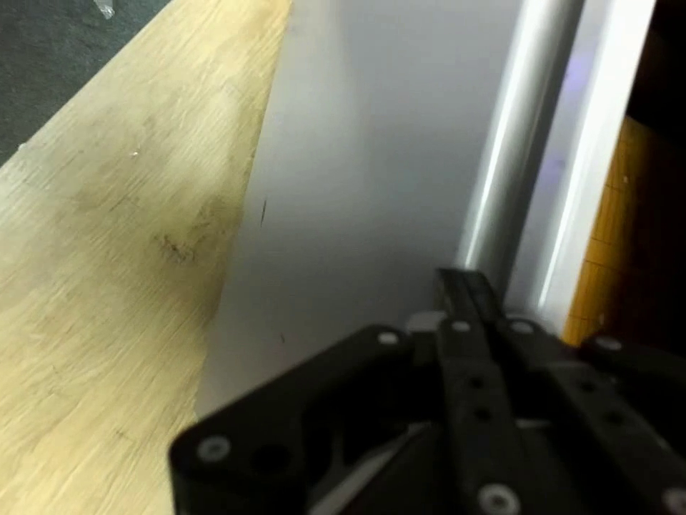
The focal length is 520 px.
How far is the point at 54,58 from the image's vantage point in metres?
1.101

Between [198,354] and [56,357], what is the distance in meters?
0.106

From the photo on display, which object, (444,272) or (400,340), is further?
(444,272)

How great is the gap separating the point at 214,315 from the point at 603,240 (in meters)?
0.333

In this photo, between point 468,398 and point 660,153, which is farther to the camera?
point 660,153

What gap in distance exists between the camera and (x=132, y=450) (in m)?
0.440

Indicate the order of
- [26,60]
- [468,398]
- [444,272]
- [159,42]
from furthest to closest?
[26,60] → [159,42] → [444,272] → [468,398]

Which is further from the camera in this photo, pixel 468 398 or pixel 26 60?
pixel 26 60

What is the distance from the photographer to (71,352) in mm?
408

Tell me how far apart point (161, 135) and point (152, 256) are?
3.76 inches

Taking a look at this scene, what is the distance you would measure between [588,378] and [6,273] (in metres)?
0.403

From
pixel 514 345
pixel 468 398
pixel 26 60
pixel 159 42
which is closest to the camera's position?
pixel 468 398

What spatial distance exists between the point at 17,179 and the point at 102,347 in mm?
138

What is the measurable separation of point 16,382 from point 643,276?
51.6 centimetres

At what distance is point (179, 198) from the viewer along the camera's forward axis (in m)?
0.425

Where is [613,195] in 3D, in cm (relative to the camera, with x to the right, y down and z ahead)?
(22.5, -5.1, 43.1)

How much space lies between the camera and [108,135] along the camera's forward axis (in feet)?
1.303

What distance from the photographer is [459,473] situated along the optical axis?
0.243 ft

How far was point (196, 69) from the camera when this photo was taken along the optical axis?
1.369 ft

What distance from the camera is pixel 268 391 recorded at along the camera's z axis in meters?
0.100

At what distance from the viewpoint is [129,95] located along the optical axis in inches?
15.72

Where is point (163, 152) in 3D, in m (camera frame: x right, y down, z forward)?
(-0.141, -0.082, 0.415)

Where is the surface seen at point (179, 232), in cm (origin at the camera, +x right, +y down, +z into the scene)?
(-13.3, -2.0, 42.9)
